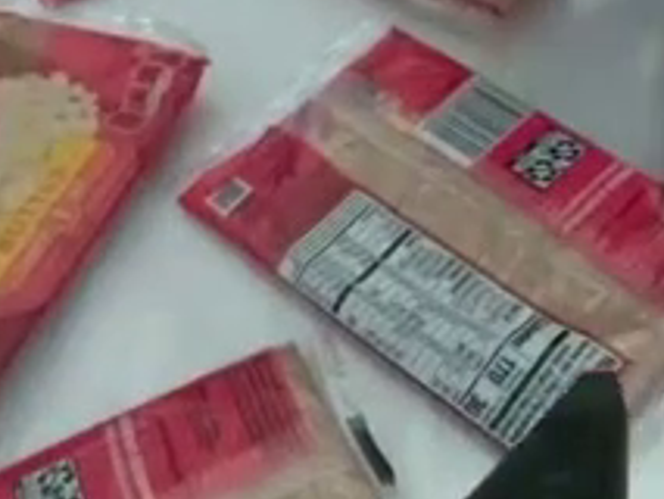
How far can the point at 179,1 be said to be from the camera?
41.7 cm

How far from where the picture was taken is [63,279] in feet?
1.100

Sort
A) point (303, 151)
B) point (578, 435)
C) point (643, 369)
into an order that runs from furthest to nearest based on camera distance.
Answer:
point (303, 151)
point (643, 369)
point (578, 435)

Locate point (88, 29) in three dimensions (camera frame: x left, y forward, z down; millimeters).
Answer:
(85, 391, -80)

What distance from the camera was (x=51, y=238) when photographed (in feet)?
1.113

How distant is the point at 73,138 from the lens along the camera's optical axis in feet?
1.188

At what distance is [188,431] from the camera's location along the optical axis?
29.3 cm

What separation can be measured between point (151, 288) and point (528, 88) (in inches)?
5.75

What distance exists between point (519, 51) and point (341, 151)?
0.083m

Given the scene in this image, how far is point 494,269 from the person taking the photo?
30.3cm

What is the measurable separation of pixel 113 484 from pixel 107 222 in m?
0.095

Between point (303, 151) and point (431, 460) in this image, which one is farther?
point (303, 151)

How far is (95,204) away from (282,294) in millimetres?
69

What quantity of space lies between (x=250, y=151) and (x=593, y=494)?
0.290 meters

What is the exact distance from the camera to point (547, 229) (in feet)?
1.008

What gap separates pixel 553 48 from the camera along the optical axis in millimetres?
368

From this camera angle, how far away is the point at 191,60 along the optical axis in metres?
0.374

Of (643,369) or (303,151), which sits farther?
(303,151)

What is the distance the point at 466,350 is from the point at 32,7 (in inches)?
9.50

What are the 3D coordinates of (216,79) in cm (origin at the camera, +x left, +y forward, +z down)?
(4.0, 38.8, -6.3)

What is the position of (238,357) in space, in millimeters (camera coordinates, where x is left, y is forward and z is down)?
(26, 317, 32)

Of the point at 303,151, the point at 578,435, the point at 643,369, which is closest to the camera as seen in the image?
the point at 578,435
